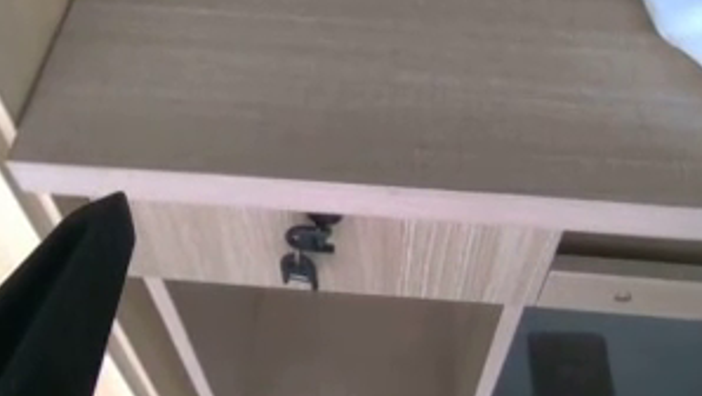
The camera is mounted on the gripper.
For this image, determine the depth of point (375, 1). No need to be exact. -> About 50 centimeters
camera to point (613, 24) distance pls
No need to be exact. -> About 49 centimeters
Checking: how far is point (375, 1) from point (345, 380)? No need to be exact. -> About 58 centimeters
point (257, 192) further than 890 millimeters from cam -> Nope
